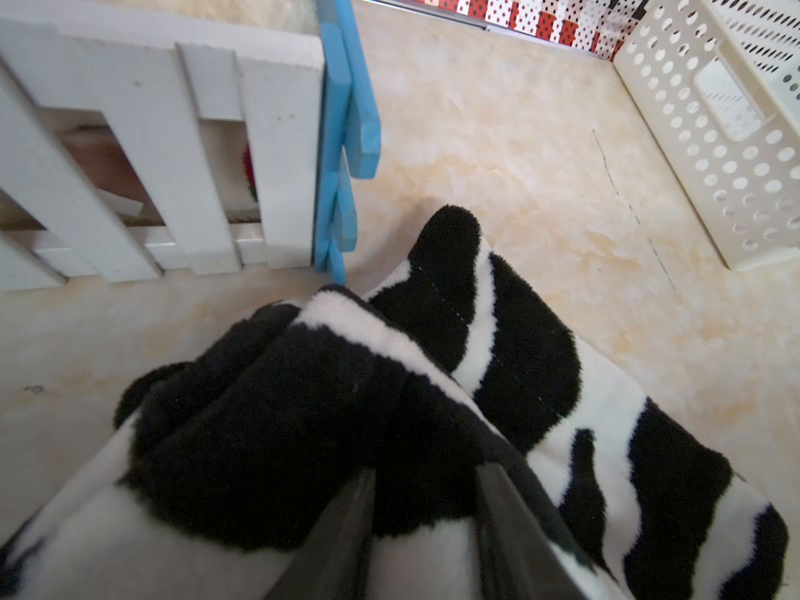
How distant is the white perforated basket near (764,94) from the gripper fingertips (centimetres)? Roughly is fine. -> Around 34 cm.
